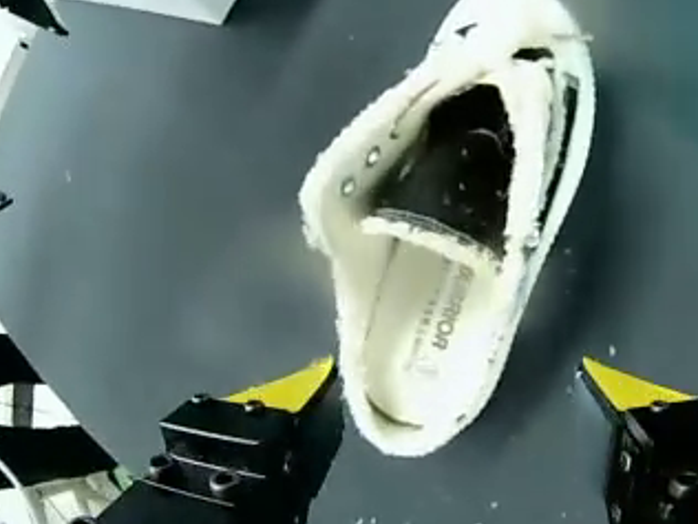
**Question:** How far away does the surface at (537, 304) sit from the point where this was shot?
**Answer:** Looking through the camera, the surface at (537, 304) is about 9.6 inches away.

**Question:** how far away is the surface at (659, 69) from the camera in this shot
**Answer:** In camera coordinates, the surface at (659, 69) has a depth of 8.7 inches.

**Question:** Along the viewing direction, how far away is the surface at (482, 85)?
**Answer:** The scene depth at the surface at (482, 85) is 7.7 inches.

